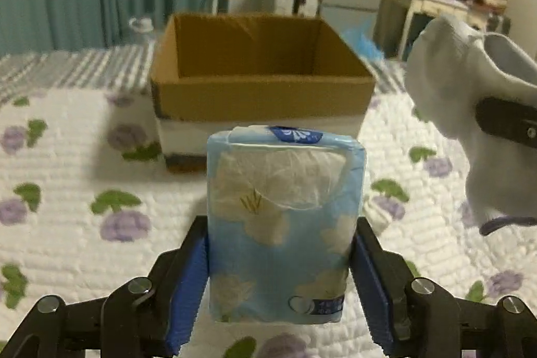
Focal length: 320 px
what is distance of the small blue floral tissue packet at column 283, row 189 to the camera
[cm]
Approximately 9.8 centimeters.

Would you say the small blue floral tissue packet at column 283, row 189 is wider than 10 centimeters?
No.

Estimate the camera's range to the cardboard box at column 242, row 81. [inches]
Approximately 10.8 inches.

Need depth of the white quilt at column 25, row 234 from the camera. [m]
Approximately 0.235 meters.

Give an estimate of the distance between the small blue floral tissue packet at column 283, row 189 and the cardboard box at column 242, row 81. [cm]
Approximately 19.1 centimeters.

